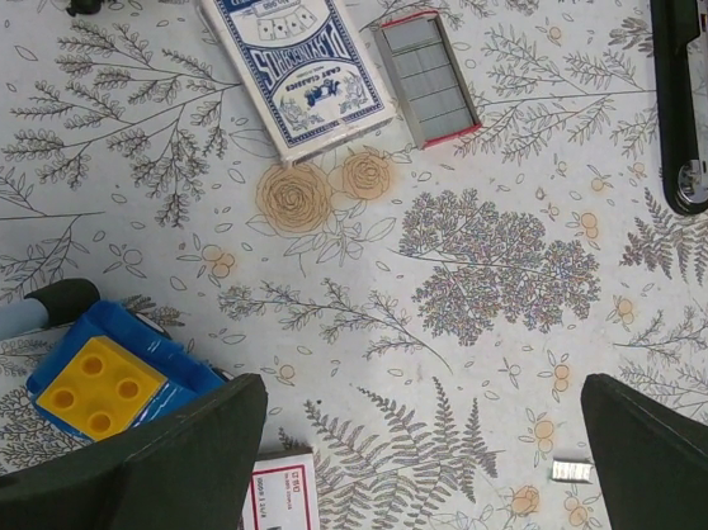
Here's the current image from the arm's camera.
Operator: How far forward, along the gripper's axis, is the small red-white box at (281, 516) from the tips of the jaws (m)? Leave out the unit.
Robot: 0.014
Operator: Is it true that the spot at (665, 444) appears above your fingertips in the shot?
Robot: no
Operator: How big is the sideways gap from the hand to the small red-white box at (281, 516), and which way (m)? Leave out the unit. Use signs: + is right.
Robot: -0.075
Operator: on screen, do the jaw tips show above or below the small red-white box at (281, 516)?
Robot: above
